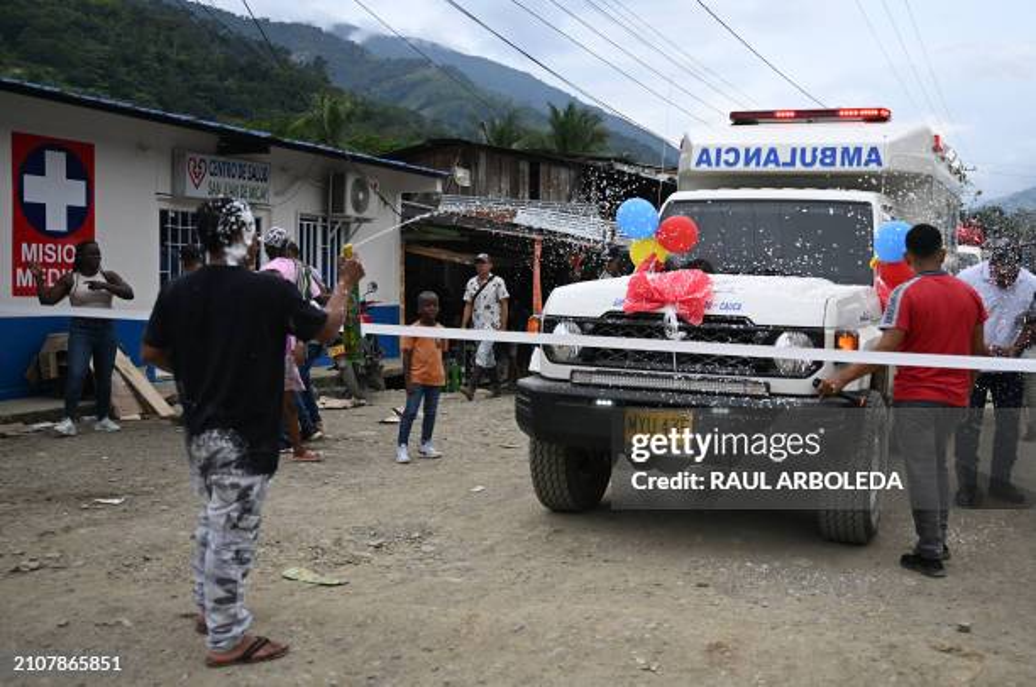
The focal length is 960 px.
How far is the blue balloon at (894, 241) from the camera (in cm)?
627.7
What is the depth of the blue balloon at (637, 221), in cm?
620.3
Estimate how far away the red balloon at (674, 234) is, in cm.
610.2
